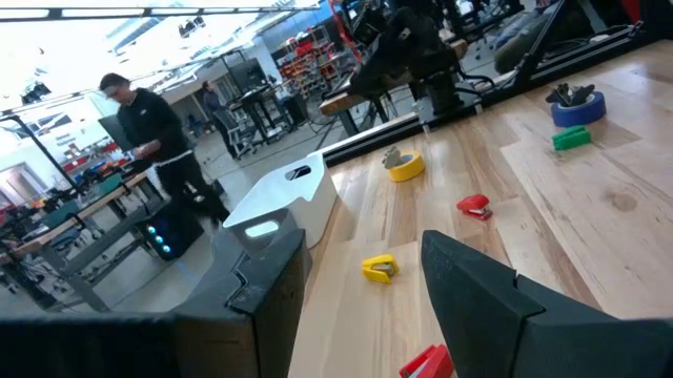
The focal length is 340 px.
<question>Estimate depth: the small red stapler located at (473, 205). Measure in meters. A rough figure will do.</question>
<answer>Measured from the camera, the small red stapler located at (473, 205) is 0.40 m away.</answer>
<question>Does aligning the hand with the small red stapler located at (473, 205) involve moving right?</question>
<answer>yes</answer>
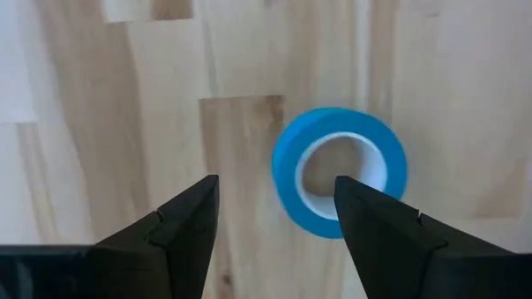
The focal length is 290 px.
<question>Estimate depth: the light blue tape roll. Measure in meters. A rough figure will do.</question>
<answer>Measured from the camera, the light blue tape roll is 0.13 m away.</answer>
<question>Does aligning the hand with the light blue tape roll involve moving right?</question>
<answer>yes</answer>
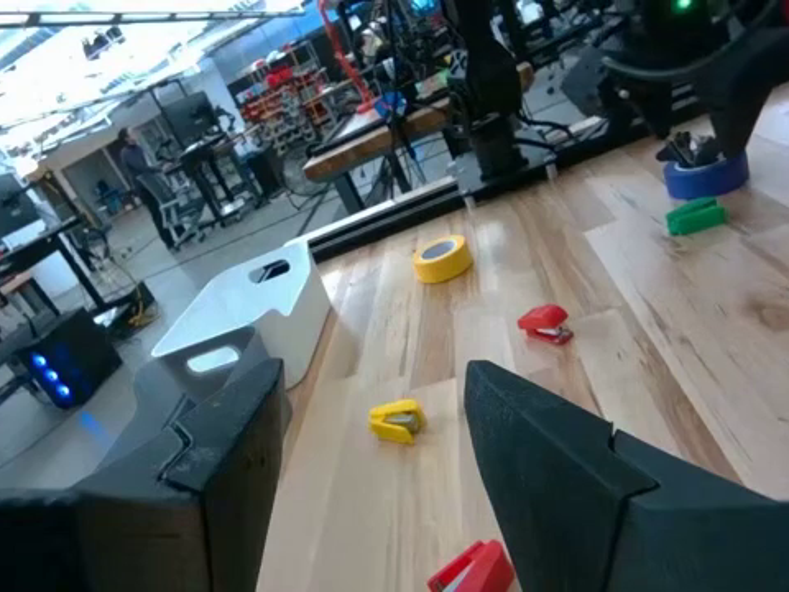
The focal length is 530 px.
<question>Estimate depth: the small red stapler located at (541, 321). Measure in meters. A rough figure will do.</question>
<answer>Measured from the camera, the small red stapler located at (541, 321) is 0.40 m away.</answer>
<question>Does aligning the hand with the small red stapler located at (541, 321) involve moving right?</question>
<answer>yes</answer>
